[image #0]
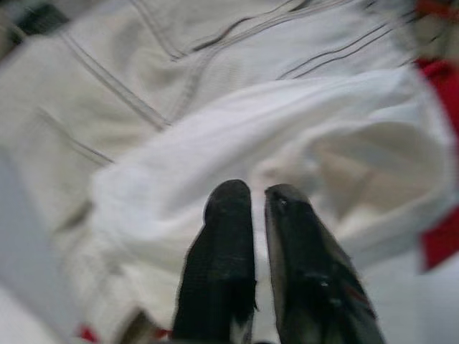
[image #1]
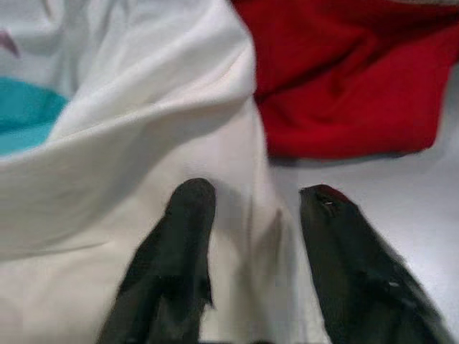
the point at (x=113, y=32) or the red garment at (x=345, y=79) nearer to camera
The point at (x=113, y=32)
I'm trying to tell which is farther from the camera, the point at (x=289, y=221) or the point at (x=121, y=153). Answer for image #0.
The point at (x=121, y=153)
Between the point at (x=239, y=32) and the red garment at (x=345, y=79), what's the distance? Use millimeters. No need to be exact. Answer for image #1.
Approx. 65 millimetres
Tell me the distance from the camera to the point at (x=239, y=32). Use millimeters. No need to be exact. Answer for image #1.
Approx. 125 millimetres
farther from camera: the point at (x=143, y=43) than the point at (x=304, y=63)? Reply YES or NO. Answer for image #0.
YES
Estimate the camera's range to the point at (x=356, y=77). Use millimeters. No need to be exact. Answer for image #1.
Approx. 153 millimetres
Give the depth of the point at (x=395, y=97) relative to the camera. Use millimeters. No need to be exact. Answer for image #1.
Approx. 147 millimetres
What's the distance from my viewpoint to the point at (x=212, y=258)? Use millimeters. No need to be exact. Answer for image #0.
Approx. 61 millimetres
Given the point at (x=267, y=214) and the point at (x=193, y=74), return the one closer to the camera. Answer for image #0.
The point at (x=267, y=214)
